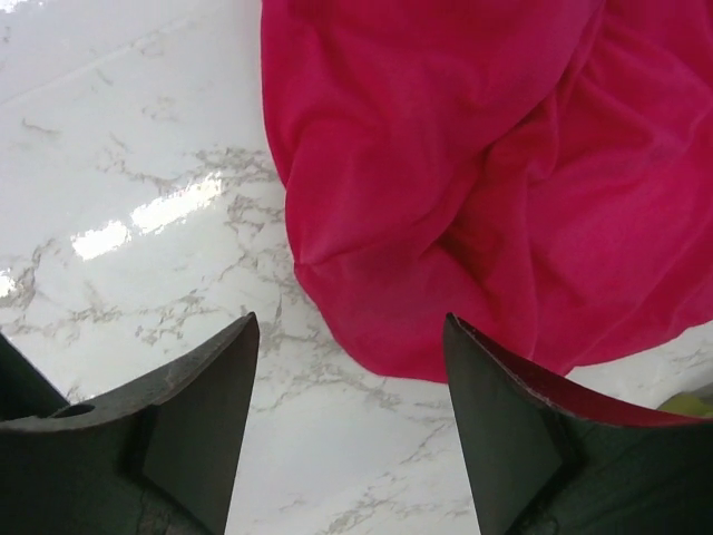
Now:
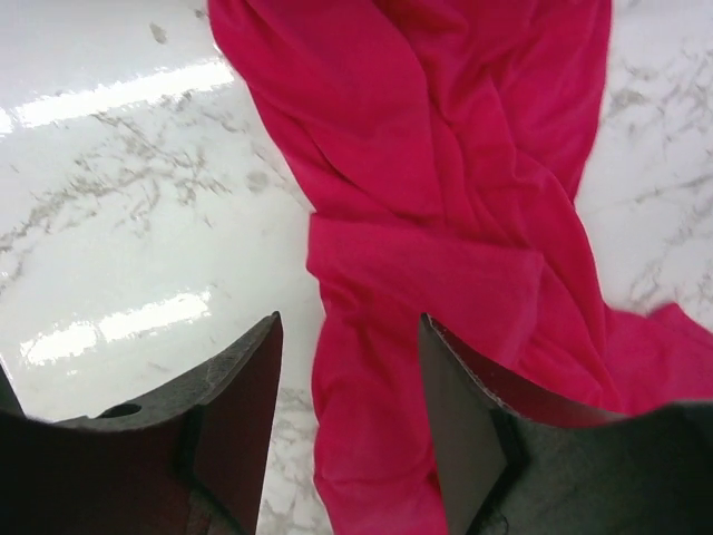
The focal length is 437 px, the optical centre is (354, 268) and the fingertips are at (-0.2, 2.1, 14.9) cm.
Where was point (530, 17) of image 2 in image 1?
out of view
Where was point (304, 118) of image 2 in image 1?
out of view
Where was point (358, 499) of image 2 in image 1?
[348, 280]
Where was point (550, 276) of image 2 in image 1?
out of view
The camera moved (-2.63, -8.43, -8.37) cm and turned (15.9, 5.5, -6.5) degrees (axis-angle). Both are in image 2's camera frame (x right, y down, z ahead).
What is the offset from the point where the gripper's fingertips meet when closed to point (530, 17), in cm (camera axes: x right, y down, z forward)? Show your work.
Match in image 1: out of view, so can't triangulate
Depth: about 25.2 cm
Right of the camera: about 10.3 cm
Down from the camera: about -14.7 cm
From the fingertips = (right, down, depth) - fingertips = (10.3, -14.7, 25.2) - (-0.2, 2.1, 14.9) = (10.5, -16.8, 10.3) cm
Between the fingers? no
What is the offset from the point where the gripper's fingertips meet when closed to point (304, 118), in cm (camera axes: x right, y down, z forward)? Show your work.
Match in image 1: out of view, so can't triangulate
Depth: about 24.3 cm
Right of the camera = (x - centre x) * depth / focal length = (304 - 354) * 24.3 / 437 = -2.8 cm
Down from the camera = (y - centre y) * depth / focal length = (118 - 268) * 24.3 / 437 = -8.3 cm
From the fingertips = (right, down, depth) - fingertips = (-2.8, -8.3, 24.3) - (-0.2, 2.1, 14.9) = (-2.6, -10.4, 9.4) cm
Between the fingers? no
